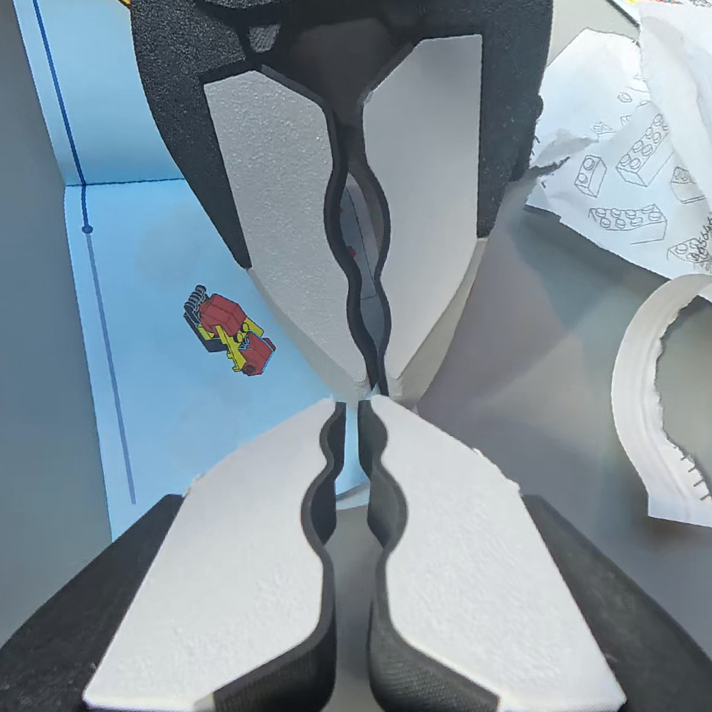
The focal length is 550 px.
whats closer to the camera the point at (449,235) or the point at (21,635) The point at (21,635).
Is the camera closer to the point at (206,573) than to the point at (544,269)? Yes.
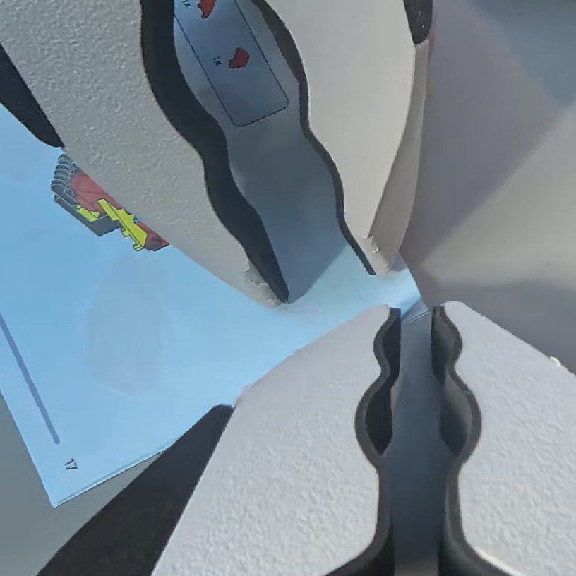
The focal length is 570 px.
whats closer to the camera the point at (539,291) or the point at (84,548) The point at (84,548).
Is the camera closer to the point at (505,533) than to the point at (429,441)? Yes.
